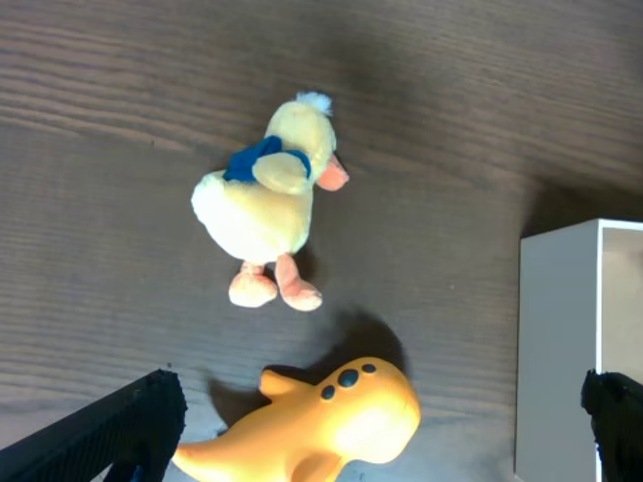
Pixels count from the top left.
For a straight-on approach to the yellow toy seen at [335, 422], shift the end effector 2.8 centimetres left and 14.0 centimetres down.
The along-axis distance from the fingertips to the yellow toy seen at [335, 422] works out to 11.6 centimetres.
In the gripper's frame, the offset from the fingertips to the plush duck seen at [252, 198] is 7.9 centimetres left, 2.1 centimetres down and 18.0 centimetres forward.
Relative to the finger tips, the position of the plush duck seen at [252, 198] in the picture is higher.
